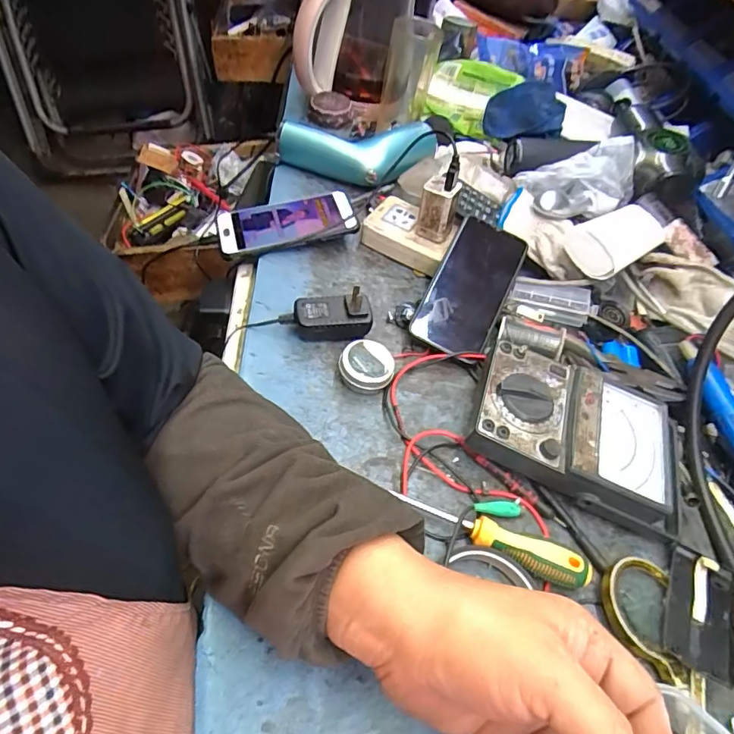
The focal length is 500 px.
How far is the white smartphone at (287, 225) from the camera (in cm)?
57.1
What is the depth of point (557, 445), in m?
0.407
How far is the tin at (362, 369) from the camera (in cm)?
46.1
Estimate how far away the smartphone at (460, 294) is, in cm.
52.1
